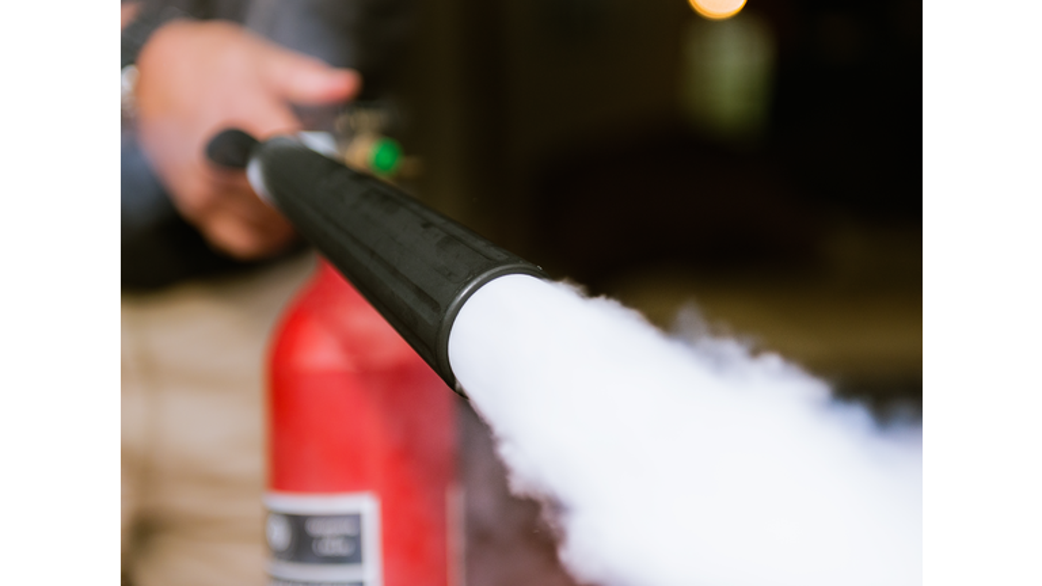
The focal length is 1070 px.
What distance is the black nozzle from the camera at?
Answer:
approx. 20.2 inches
